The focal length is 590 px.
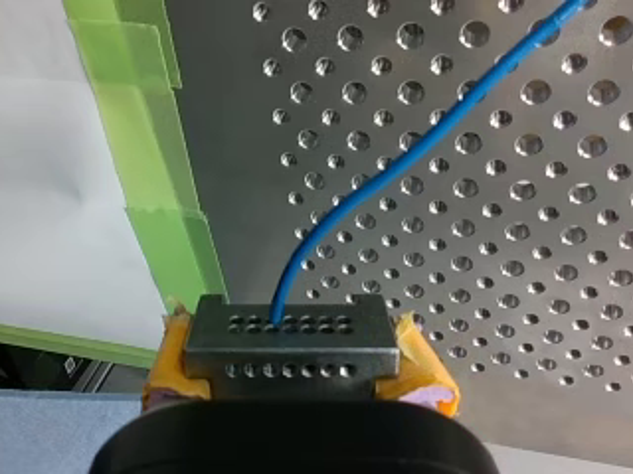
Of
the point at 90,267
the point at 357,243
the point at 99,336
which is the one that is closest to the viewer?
the point at 357,243

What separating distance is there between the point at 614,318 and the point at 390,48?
15.1 centimetres

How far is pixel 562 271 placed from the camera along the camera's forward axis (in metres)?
0.254

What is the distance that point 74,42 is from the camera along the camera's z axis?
0.789 feet

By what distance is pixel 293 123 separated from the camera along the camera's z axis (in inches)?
9.34

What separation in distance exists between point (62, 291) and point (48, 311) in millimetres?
34

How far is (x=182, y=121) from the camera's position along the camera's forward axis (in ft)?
0.824

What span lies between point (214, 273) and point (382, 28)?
16.0 centimetres

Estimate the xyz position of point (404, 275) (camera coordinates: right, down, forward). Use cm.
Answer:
(4.0, 1.8, 27.6)

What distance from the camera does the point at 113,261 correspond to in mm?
332

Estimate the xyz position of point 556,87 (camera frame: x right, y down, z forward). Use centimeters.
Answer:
(7.8, -4.9, 20.2)

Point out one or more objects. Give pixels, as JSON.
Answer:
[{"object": "clip", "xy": [291, 340]}, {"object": "blue cable", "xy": [398, 166]}]

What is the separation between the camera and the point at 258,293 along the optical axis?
315 millimetres

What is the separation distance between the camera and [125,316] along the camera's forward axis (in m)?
0.370

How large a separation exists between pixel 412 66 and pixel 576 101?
0.179 ft

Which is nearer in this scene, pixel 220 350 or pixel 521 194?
pixel 220 350

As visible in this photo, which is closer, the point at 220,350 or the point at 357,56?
the point at 220,350

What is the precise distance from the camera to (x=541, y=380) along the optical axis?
0.985ft
